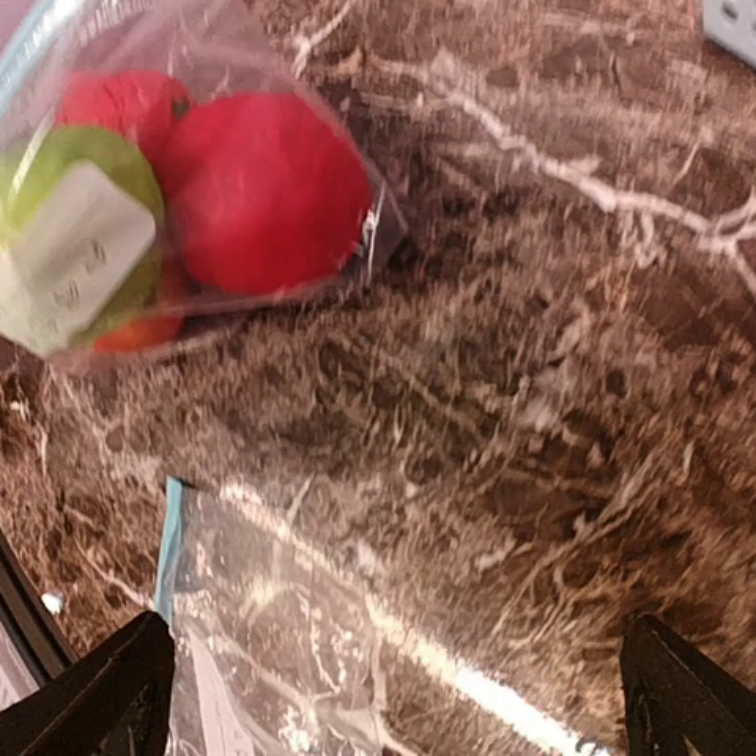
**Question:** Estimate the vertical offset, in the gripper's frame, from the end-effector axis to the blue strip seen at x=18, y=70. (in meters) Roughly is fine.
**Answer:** up: 0.12 meters

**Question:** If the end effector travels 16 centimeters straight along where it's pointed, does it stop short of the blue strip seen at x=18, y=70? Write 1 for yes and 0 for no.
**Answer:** 0

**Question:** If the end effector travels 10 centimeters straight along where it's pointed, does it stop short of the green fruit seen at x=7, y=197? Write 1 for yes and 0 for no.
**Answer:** 0

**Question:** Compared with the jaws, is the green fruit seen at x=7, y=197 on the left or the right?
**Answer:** left

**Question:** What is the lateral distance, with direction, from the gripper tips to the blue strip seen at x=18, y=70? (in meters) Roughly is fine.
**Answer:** left: 0.11 meters

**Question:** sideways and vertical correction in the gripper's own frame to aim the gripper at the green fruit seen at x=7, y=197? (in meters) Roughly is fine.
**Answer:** left: 0.11 meters, up: 0.08 meters

